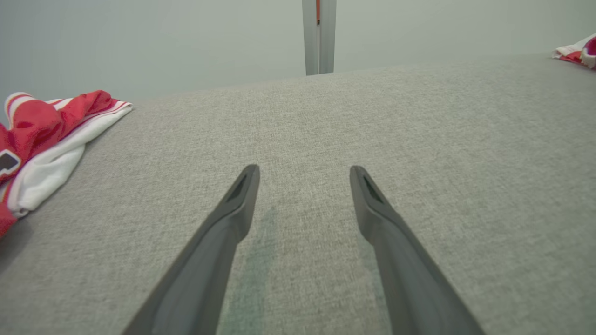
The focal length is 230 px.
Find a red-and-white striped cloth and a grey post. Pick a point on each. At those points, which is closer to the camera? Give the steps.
Red-and-white striped cloth: pixel (44, 139), depth ≈ 15.3 cm
Grey post: pixel (319, 36), depth ≈ 55.0 cm
Compare the depths: 15.3 < 55.0
Closer to the camera: red-and-white striped cloth
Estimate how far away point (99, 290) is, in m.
0.095
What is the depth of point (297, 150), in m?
0.156
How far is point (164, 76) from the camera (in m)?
0.528
